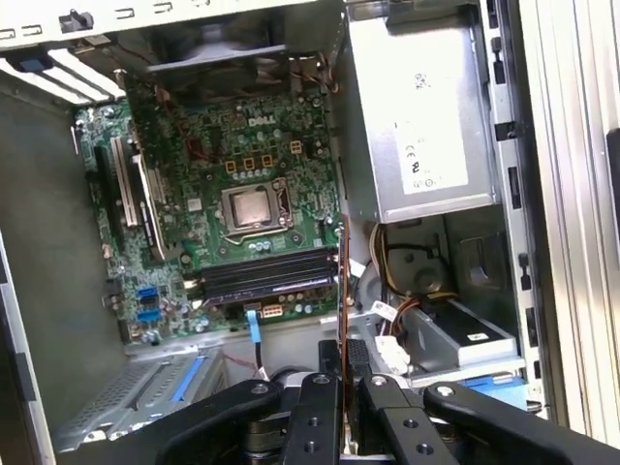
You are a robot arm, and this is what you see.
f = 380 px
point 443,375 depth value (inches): 10
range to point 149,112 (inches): 14
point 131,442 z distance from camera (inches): 3
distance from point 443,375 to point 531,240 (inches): 4
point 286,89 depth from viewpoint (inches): 13
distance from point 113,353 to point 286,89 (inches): 12
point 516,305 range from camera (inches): 10
